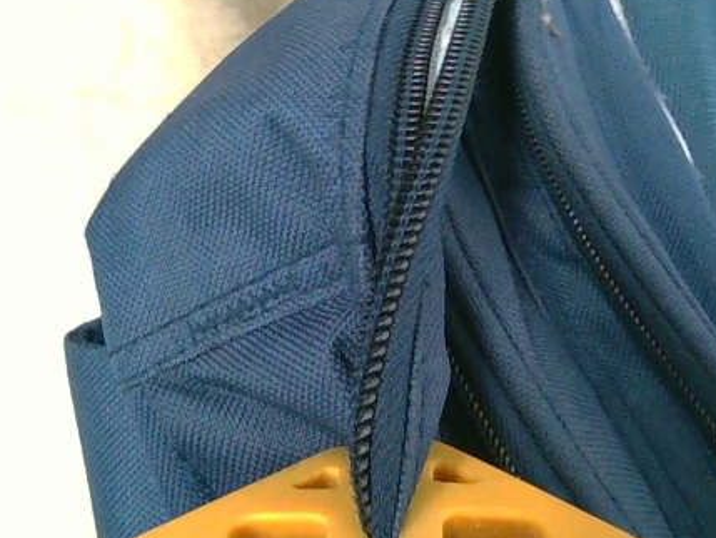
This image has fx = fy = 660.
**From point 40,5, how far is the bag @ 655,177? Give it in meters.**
0.241 meters.

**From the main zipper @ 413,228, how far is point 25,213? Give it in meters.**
0.211 meters.

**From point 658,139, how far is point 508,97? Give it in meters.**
0.039 meters.

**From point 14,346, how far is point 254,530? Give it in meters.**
0.195 meters.

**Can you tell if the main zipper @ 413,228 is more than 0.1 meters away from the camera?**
Nope.

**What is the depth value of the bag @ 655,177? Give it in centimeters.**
13.7 centimeters.

